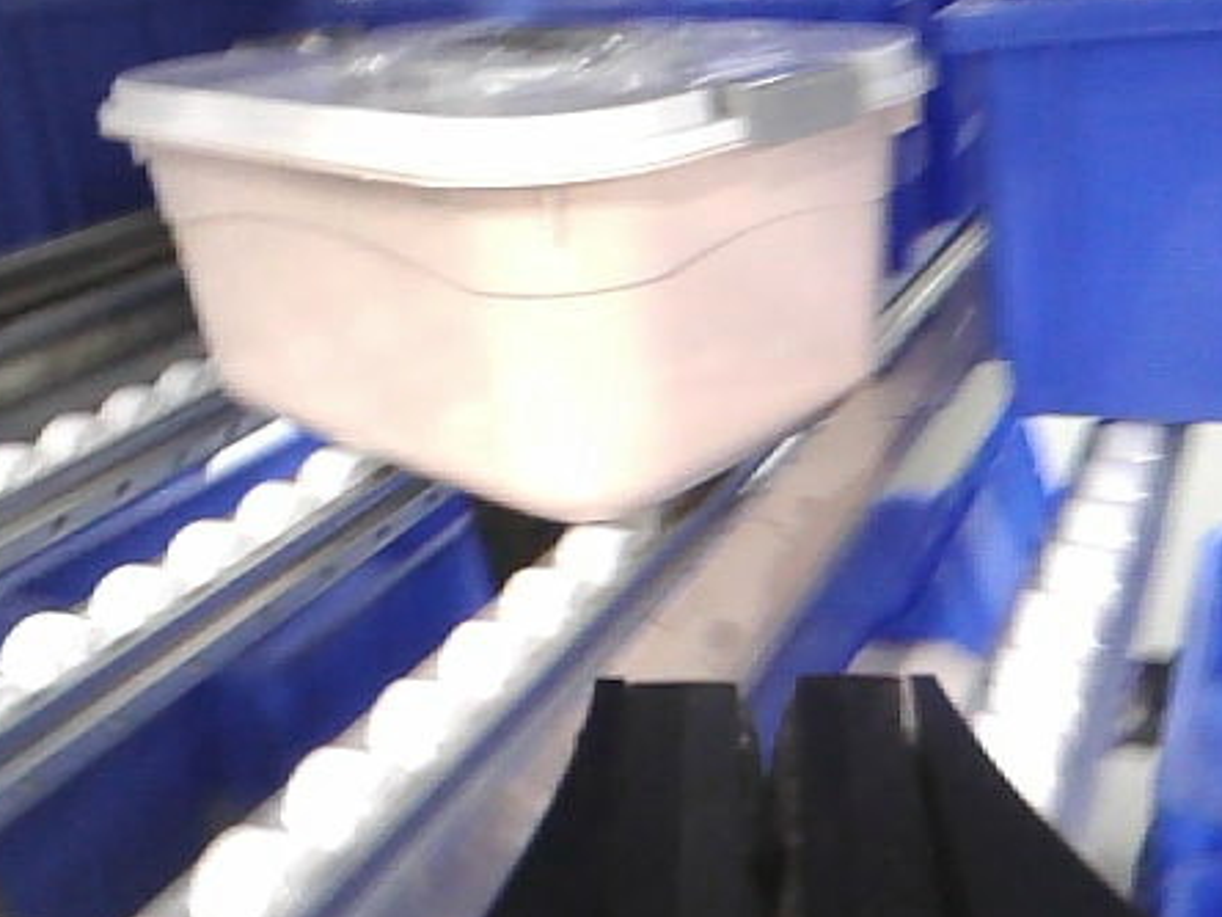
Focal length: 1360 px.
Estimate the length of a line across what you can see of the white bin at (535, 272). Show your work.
Physical size ≈ 29.8 cm
Edge pixels: (187, 283), (883, 263)
Size in pixels = √((883 − 187)² + (283 − 263)²) = 696 px
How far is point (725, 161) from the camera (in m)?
0.450
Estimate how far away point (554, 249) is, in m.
0.431
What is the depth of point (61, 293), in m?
0.845
